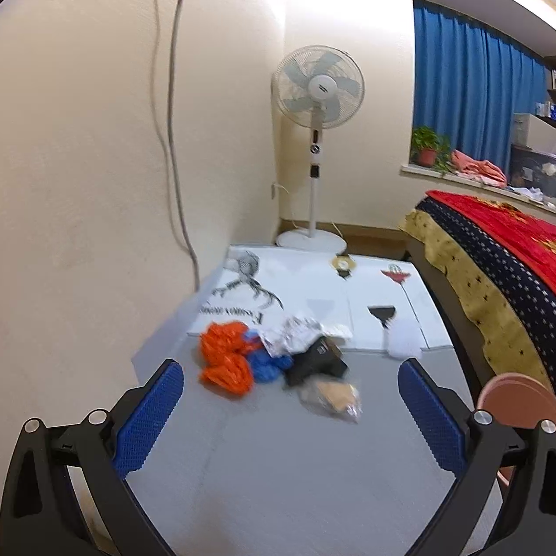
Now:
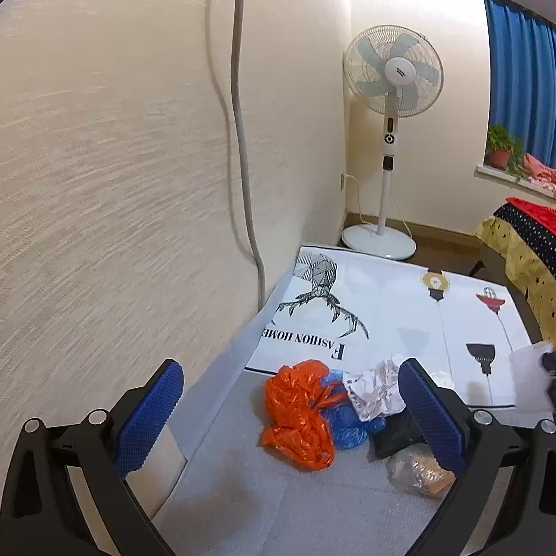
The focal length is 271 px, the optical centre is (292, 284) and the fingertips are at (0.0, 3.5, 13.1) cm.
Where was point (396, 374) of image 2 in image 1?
[300, 326]
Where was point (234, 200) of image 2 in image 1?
[172, 208]
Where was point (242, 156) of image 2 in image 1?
[176, 172]
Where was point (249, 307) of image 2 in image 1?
[188, 289]
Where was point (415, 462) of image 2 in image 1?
[319, 387]
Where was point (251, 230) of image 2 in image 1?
[185, 230]
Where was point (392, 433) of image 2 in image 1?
[299, 368]
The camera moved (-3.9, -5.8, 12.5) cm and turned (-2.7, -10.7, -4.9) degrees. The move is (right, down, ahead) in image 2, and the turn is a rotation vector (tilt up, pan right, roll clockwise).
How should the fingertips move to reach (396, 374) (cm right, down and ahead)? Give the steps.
Same point in image 1: (300, 326)
Lens distortion: too large to triangulate
Depth: about 28.6 cm
Right of the camera: about 12.0 cm
Down from the camera: about 10.4 cm
From the fingertips = (right, down, depth) - fingertips = (12.0, 10.4, 28.6) - (0.0, 3.5, 13.1) = (12.0, 6.9, 15.5) cm
Would the fingertips close on that exact spot? no
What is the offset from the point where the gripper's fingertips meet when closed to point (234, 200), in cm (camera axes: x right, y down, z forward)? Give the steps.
Same point in image 1: (172, 208)
Lens distortion: too large to triangulate
Depth: about 27.3 cm
Right of the camera: about -6.1 cm
Down from the camera: about -8.9 cm
From the fingertips = (right, down, depth) - fingertips = (-6.1, -8.9, 27.3) - (0.0, 3.5, 13.1) = (-6.1, -12.4, 14.2) cm
Would the fingertips close on that exact spot? no
